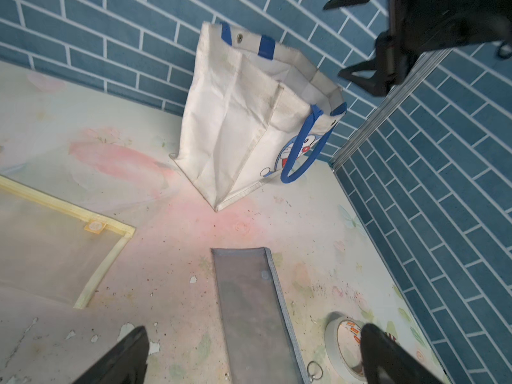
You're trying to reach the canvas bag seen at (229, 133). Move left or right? left
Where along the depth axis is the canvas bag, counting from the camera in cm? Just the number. 36.4
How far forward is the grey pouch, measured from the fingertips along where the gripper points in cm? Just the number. 17.0
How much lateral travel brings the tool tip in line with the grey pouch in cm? left 0.2
